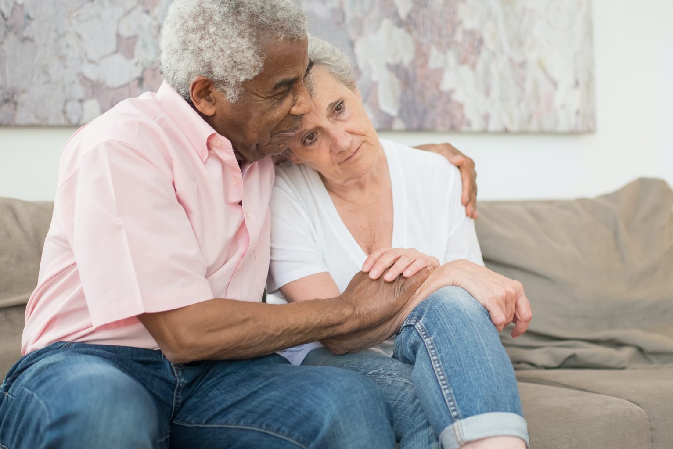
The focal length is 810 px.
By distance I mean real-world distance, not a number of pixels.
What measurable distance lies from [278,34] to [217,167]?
0.23m

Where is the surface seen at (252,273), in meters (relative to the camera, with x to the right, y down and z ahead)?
(-0.14, 0.09, 1.41)

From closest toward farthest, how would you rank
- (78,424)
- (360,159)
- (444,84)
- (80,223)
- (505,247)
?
(78,424), (80,223), (360,159), (505,247), (444,84)

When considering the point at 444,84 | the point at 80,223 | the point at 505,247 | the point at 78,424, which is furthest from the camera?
the point at 444,84

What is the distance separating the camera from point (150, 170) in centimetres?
122

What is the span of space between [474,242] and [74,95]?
3.49 feet

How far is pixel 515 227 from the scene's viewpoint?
205 centimetres

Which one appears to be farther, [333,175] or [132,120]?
[333,175]

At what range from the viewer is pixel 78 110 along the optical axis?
2066 mm

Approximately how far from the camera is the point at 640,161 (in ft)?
8.90

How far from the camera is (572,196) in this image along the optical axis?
261 centimetres

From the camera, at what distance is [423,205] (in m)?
1.67

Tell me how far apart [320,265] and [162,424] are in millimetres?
463

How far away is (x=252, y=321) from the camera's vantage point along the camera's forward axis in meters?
1.22

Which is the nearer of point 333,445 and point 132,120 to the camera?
point 333,445

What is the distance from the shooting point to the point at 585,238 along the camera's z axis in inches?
82.0

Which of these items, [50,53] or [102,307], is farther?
[50,53]

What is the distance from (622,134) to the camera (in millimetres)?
2689

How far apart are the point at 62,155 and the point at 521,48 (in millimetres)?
1622

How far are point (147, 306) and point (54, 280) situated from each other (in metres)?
0.23

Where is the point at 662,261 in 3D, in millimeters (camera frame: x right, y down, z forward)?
(861, 97, 2089)

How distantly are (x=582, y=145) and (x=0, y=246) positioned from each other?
1778 millimetres

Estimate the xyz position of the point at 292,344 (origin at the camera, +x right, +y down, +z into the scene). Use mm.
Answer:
(-70, 191, 1278)
